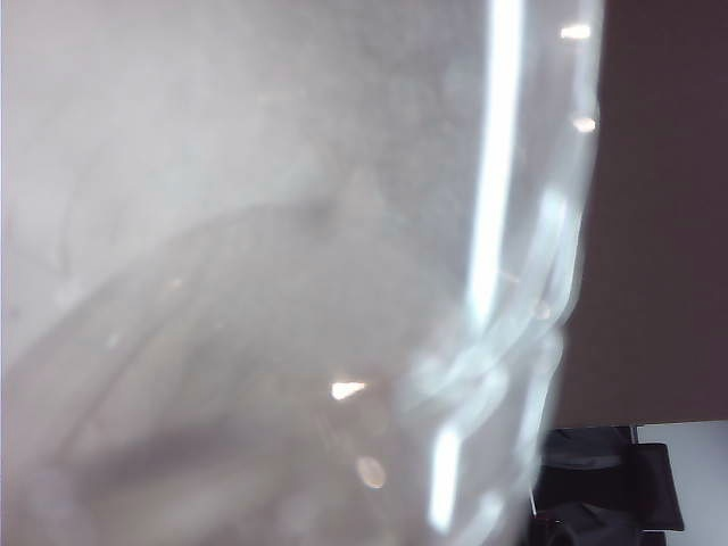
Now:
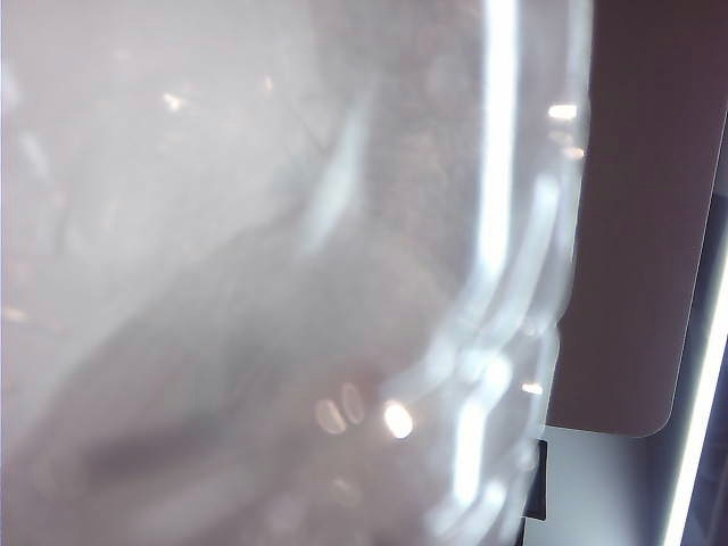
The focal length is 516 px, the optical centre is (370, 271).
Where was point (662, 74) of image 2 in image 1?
[673, 31]
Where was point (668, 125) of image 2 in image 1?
[694, 80]
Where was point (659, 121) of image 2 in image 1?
[683, 78]
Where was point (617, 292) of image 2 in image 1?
[688, 265]
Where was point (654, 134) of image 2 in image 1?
[682, 93]
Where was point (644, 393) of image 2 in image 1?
out of view
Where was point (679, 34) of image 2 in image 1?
out of view
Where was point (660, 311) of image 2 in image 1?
out of view
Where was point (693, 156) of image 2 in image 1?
out of view
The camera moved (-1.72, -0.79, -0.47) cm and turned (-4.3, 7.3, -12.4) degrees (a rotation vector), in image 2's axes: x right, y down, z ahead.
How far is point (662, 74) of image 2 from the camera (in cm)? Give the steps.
In image 1: (673, 31)
Lens distortion: small
With the camera's turn undone = (673, 31) rotated by (4.3, -7.3, 12.4) degrees = (644, 64)
Shift in x = 644 - 662 = -18 px
Pixels from centre = 644 - 370 = 274 px
Depth = (focal length * move right - pixels from centre * move ahead) / shift = (516 * (-1.72) - 274 * (-0.47)) / (-18) = (-887.52 - (-128.78)) / (-18) = -758.74 / (-18) = 42.2 cm
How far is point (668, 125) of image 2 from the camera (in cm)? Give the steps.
In image 1: (694, 80)
Lens distortion: small
With the camera's turn undone = (694, 80) rotated by (4.3, -7.3, 12.4) degrees = (651, 115)
Shift in x = 651 - 668 = -17 px
Pixels from centre = 651 - 370 = 281 px
Depth = (focal length * move right - pixels from centre * move ahead) / shift = (516 * (-1.72) - 281 * (-0.47)) / (-17) = (-887.52 - (-132.07)) / (-17) = -755.45 / (-17) = 44.4 cm
